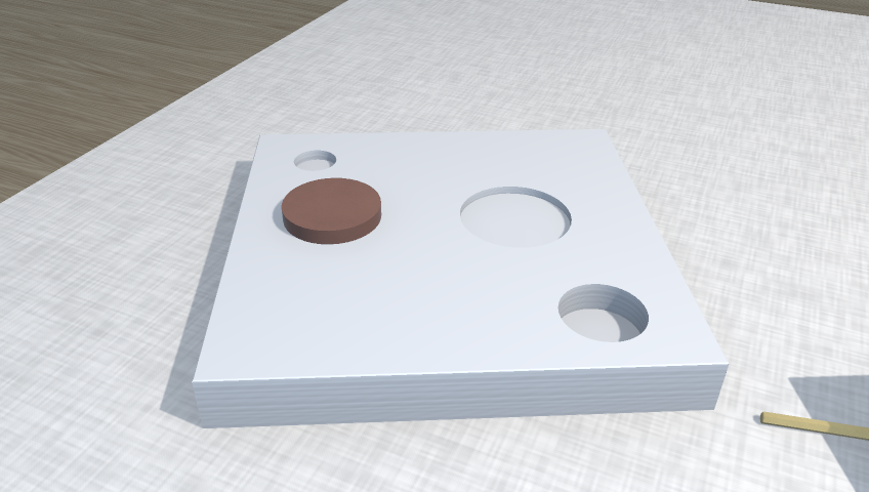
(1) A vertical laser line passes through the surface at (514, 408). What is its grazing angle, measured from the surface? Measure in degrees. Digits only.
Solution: 0
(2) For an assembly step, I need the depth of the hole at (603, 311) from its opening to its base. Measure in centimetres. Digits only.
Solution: 1.3
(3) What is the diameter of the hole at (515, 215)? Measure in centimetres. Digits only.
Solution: 5.1
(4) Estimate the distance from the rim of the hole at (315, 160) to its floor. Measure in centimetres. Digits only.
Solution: 0.5
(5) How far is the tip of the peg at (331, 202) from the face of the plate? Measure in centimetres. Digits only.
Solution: 0.7
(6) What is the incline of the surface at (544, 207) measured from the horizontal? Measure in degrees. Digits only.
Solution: 0
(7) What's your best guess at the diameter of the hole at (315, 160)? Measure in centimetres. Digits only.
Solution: 2.1
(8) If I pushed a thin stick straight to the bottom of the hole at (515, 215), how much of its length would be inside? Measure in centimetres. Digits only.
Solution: 0.4
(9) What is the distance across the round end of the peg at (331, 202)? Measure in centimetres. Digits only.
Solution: 4.4
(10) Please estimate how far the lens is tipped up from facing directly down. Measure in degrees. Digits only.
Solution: 55
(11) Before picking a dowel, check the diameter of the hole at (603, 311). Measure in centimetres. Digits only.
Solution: 3.4
